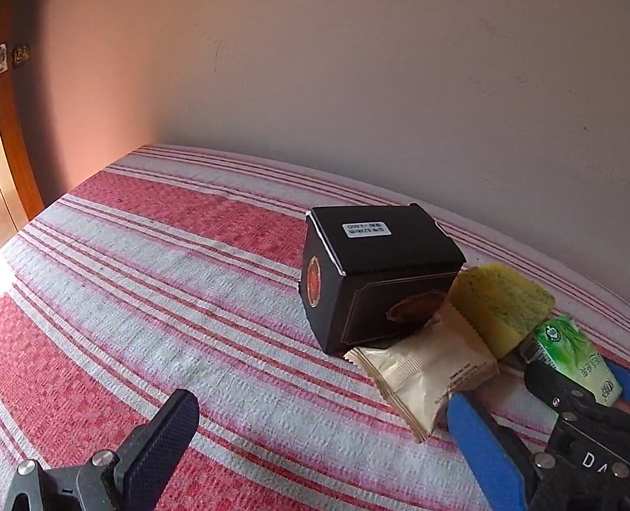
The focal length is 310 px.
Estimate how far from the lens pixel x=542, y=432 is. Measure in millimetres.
About 116 millimetres.
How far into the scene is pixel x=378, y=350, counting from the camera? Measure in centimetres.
Approximately 13.3 centimetres.
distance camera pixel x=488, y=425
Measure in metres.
Maybe 0.072 metres.
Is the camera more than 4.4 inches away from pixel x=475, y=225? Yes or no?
Yes
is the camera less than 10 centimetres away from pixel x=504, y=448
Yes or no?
Yes
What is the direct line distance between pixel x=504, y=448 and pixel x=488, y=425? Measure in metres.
Straight line: 0.012 metres.
